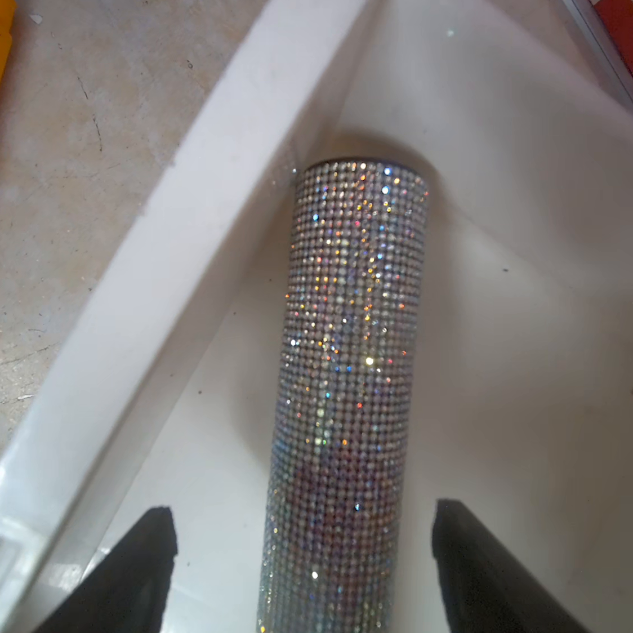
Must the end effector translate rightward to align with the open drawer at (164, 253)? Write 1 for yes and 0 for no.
0
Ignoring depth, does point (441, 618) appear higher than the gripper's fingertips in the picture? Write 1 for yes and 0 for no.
0.
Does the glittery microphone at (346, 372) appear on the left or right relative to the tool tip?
Pretty sure it's right.
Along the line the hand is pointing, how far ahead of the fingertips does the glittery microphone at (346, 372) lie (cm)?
Roughly 2.6 centimetres ahead of the tips.
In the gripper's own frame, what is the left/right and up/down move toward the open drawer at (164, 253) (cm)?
Go 2.6 centimetres to the left and 6.7 centimetres up.
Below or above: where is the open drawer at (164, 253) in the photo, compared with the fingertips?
In the photo, the open drawer at (164, 253) is above the fingertips.
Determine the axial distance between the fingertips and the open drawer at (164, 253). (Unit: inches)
Roughly 0.3 inches ahead of the tips.
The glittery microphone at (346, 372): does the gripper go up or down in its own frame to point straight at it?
It's up.
